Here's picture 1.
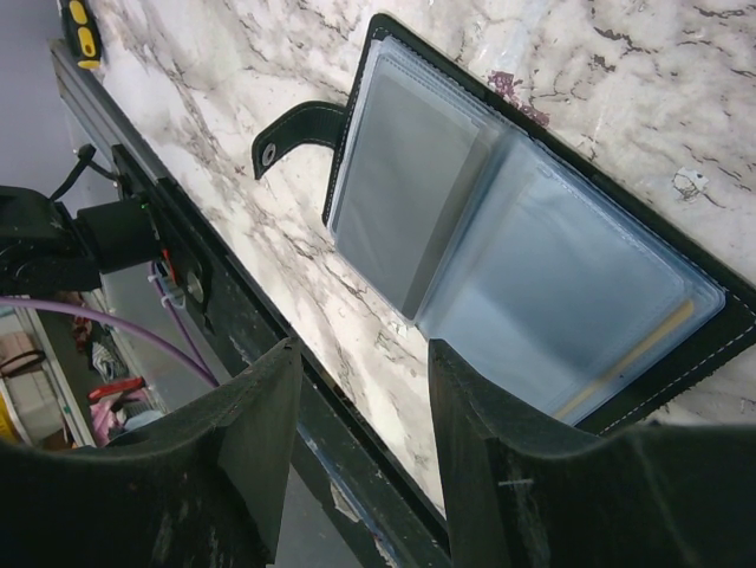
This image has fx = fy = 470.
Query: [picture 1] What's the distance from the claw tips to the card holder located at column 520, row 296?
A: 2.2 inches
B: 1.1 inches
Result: A: 2.2 inches
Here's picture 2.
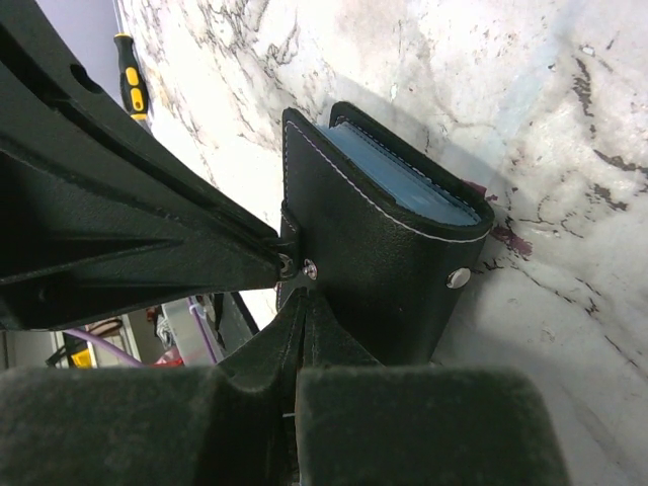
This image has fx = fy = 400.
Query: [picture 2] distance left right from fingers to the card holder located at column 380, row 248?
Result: 0.8 inches right
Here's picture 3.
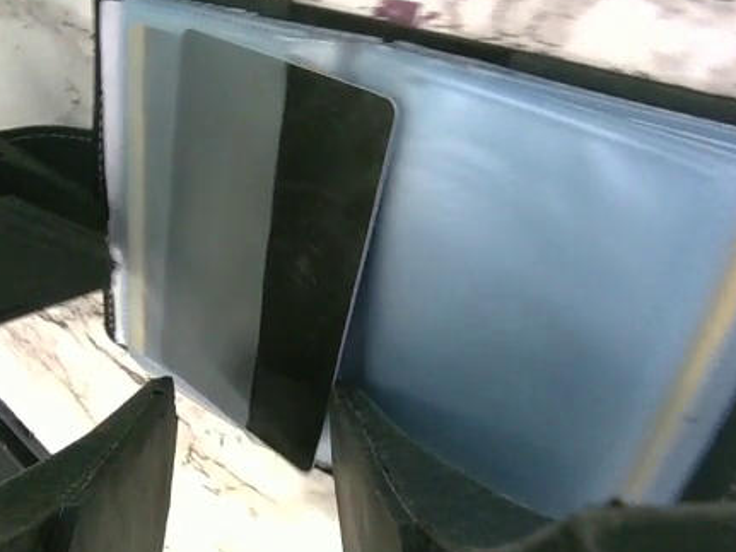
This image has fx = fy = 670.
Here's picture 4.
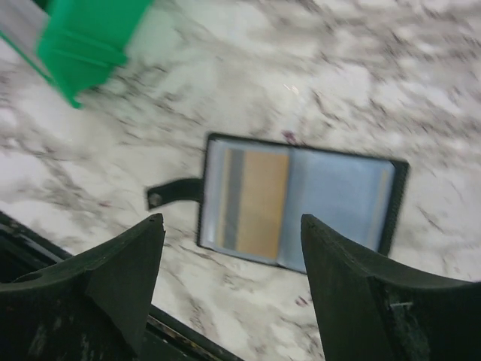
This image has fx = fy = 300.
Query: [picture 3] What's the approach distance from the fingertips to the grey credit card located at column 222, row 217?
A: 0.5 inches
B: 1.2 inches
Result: B: 1.2 inches
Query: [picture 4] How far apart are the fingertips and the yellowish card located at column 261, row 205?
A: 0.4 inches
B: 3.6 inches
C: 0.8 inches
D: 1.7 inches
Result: B: 3.6 inches
